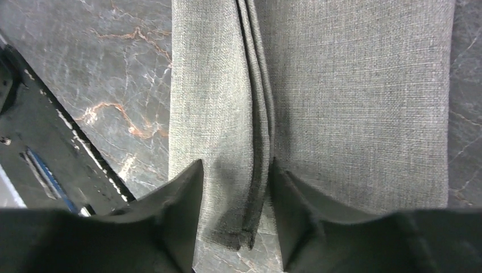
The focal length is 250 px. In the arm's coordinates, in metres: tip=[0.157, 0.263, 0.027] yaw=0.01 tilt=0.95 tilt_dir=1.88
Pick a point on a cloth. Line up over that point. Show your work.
Cloth: at (310, 86)
Spot straight below the gripper: (237, 164)
Offset right in the image ≈ 0.041 m
Offset up in the image ≈ 0.046 m
Image right, in the arm's axes = (cos(yaw), sin(yaw)) = (cos(0.01), sin(0.01)) = (1.000, 0.010)
Image up, in the arm's axes = (-sin(yaw), cos(yaw)) = (-0.010, 1.000)
Move = offset right · image right + offset up · image up = 0.041 · (1.000, 0.010) + 0.046 · (-0.010, 1.000) = (0.041, 0.046) m
Target = tip + move = (0.157, 0.263) + (0.041, 0.046) = (0.198, 0.309) m
Length of the move = √(0.041² + 0.046²) = 0.062 m
Lined up to begin with (within 0.02 m)? 0.062 ≥ 0.02, so no
